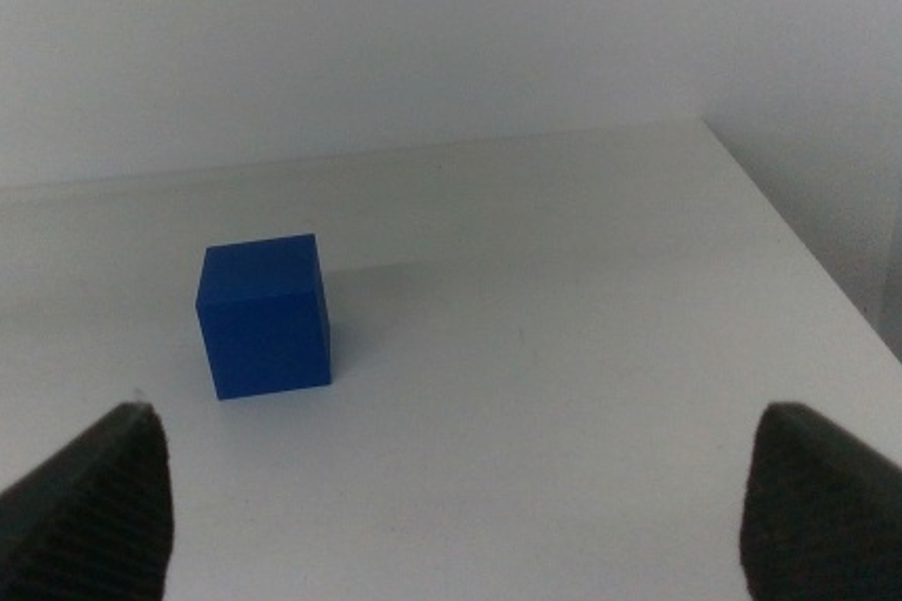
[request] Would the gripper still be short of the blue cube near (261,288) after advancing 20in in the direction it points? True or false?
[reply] False
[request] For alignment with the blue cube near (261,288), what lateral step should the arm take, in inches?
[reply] 2.6 left
